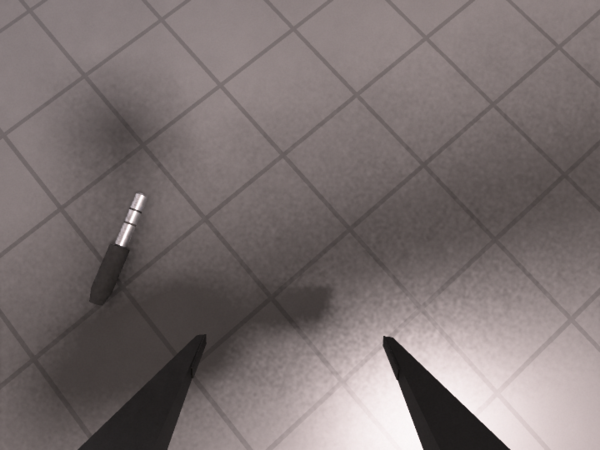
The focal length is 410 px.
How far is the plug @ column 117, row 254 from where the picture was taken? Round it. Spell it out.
Eight inches

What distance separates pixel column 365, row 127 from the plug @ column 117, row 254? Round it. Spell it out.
Six inches

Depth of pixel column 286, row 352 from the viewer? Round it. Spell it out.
Eight inches

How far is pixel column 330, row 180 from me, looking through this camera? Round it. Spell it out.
Nine inches

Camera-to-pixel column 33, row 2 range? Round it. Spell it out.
Ten inches

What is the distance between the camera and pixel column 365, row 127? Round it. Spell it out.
Nine inches

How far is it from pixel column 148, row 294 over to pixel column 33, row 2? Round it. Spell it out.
Seven inches

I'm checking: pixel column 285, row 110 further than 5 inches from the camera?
Yes

